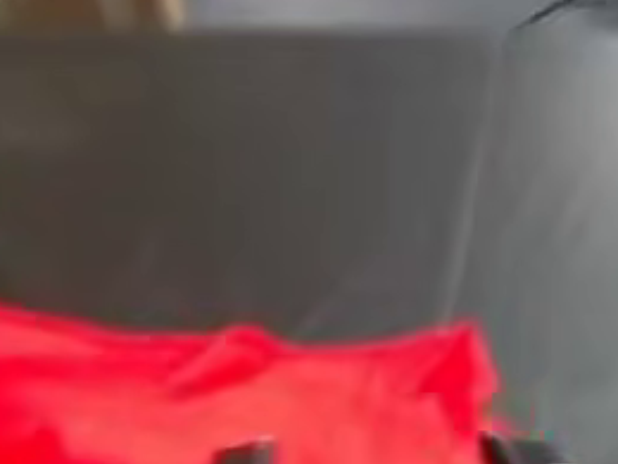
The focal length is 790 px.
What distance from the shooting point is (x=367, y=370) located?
0.317m

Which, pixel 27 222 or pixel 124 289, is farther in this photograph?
pixel 27 222

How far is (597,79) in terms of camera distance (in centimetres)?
51.1

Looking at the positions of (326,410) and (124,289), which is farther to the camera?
(124,289)

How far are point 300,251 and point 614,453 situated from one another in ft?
0.627

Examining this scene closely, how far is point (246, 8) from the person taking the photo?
9.578 feet

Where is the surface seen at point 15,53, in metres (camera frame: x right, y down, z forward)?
(-0.248, -0.150, 0.684)

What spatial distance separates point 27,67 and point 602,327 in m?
0.510

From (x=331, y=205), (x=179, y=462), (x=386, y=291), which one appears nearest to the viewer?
(x=179, y=462)

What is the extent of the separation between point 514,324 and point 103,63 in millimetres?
428

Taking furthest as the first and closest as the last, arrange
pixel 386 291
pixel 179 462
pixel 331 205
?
pixel 331 205, pixel 386 291, pixel 179 462

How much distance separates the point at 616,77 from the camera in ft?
1.675

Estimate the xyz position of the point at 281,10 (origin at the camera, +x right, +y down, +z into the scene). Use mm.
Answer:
(-94, -786, 2853)

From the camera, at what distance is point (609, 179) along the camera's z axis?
0.425 m

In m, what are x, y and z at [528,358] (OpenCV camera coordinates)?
(0.096, 0.055, 0.335)

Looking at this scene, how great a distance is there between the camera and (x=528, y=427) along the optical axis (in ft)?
1.008

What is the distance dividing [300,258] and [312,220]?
0.033 meters

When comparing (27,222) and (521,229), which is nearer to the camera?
(521,229)

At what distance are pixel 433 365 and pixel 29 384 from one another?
0.551 feet

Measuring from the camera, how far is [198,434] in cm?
29.6

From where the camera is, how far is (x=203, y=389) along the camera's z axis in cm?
31.9

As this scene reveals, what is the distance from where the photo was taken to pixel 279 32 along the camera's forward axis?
64.2 cm

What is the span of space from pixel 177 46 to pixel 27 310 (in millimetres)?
307
